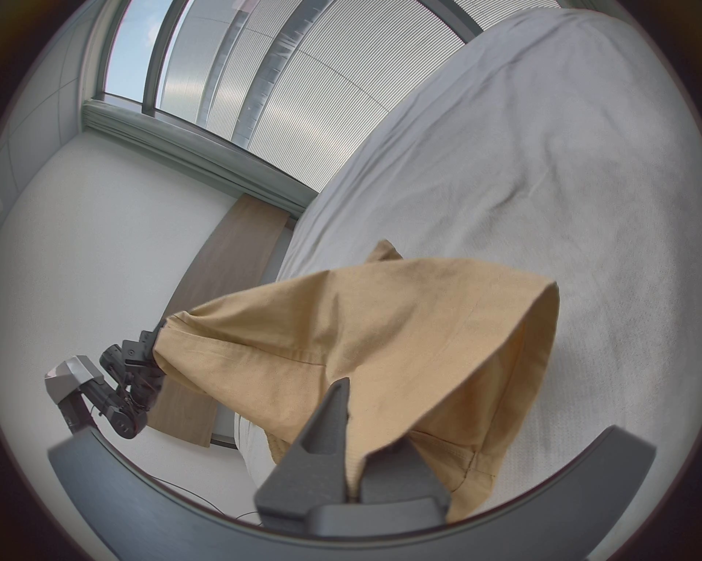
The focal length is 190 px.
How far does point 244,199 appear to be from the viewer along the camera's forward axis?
1204mm

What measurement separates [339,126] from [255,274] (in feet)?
3.323

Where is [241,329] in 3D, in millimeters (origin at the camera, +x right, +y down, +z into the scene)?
(-129, 58, 201)

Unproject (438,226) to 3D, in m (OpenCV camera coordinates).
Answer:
(0.103, -0.064, 0.208)

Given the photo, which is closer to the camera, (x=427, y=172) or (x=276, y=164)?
(x=427, y=172)

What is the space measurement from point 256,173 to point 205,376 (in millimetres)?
1312

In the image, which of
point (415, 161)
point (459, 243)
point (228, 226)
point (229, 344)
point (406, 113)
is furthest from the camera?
point (228, 226)

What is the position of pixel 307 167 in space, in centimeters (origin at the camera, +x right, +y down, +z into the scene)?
(-29.6, -77.7, 116.2)

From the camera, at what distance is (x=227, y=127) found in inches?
36.44

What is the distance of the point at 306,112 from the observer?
0.876m

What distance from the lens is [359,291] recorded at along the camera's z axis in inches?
6.87

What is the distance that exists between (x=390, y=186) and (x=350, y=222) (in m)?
0.134

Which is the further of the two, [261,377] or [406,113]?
[406,113]

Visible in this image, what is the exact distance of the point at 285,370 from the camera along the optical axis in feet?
0.634

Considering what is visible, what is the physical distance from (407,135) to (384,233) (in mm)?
318

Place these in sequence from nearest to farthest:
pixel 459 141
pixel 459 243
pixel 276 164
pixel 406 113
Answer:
pixel 459 243
pixel 459 141
pixel 406 113
pixel 276 164

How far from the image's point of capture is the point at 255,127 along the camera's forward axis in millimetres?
942

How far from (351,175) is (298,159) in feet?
2.304

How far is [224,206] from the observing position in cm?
118.0

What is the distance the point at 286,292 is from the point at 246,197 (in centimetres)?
137.7

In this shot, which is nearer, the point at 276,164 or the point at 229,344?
the point at 229,344

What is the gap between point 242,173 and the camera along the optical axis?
1058 mm

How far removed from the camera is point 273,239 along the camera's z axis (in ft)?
3.948
